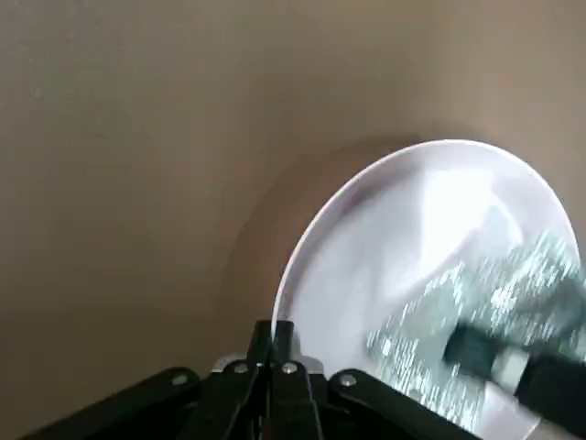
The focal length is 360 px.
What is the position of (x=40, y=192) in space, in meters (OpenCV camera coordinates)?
(-0.095, -0.012, 0.132)

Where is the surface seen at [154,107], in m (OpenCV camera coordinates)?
(-0.056, -0.047, 0.141)

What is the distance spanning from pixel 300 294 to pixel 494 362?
102 mm

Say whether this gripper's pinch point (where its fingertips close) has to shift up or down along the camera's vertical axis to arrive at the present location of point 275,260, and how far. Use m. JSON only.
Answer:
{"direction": "up", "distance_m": 0.034}

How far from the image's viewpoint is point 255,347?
126 millimetres

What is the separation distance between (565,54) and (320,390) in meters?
0.23

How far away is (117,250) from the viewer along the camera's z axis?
143 millimetres

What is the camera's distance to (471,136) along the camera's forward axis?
191 millimetres

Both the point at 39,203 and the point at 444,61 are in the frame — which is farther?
the point at 444,61

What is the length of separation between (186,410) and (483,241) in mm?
172

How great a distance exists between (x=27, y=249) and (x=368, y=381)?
13.1 cm

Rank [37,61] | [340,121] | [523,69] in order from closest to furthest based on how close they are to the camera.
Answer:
[37,61] < [340,121] < [523,69]

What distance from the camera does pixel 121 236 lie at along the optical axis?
0.14 metres

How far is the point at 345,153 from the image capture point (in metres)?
0.17

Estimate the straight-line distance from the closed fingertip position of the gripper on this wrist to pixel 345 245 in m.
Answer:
0.05

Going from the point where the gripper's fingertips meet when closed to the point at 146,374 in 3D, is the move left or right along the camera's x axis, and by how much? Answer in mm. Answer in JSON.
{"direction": "left", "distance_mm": 55}

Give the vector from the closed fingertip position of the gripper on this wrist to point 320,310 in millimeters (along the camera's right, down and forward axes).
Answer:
(20, -11, 8)

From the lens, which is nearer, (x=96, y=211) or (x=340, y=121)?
(x=96, y=211)

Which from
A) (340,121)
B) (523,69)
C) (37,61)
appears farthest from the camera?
(523,69)

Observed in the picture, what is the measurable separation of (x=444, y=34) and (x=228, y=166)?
13.0cm

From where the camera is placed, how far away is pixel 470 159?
0.569ft

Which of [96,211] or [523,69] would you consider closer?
[96,211]

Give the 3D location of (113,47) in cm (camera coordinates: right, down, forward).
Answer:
(-6.9, -6.8, 13.5)

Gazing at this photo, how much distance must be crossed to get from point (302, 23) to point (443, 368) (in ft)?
0.61

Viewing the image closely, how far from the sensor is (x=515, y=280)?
0.20 m

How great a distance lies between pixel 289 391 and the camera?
95mm

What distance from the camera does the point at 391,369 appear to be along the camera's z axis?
0.596 feet
